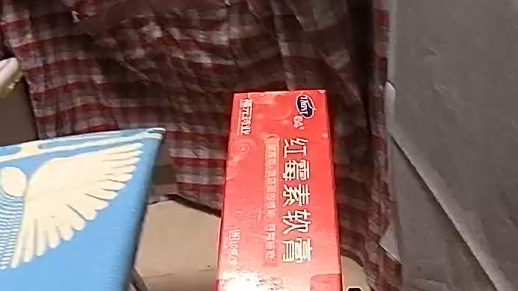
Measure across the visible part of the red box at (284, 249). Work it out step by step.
Physical span ≈ 3.2 cm
Edges: (219, 253), (338, 247)
Apparent span = sqrt((338 - 219)^2 + (253 - 247)^2) = 119 px
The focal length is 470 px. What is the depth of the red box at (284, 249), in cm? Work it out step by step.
Distance from the camera = focal length * physical span / apparent span = 470 * 3.2 / 119 = 12.6 cm
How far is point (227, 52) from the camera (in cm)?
59.4
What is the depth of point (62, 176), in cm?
44.9
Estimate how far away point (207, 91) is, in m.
0.690
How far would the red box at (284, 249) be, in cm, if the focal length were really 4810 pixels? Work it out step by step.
Distance from the camera = focal length * physical span / apparent span = 4810 * 3.2 / 119 = 129.3 cm
